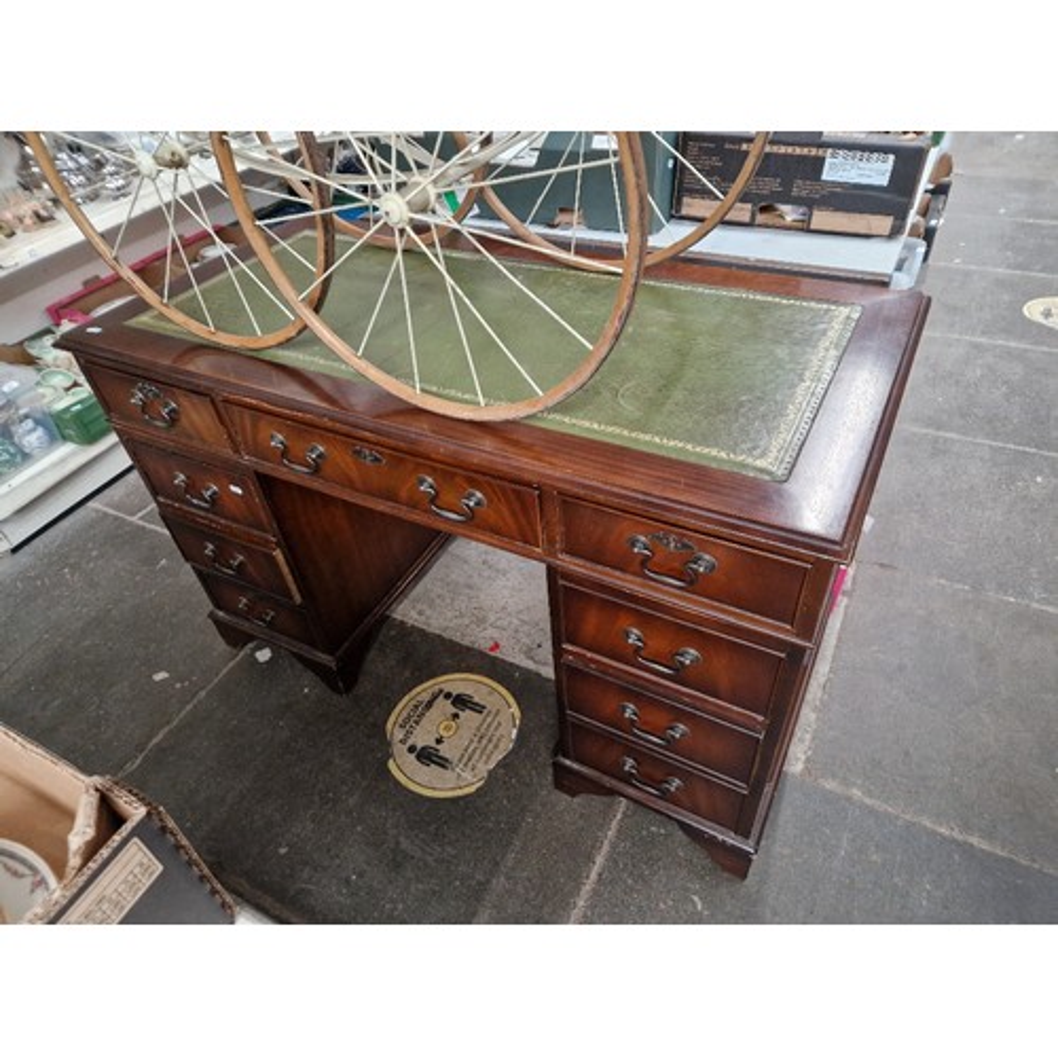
<question>The desk drawer at pixel (392, 477) — depth?</question>
<answer>1.23m from the camera.</answer>
<question>Work out how far the cardboard box at pixel (809, 180) is from the camera's viewpoint.</question>
<answer>Depth: 1.71m.</answer>
<question>What is the length of the cardboard box at pixel (809, 180) at its widest or tallest, whichever is longer?</question>
<answer>Estimated 0.47m.</answer>
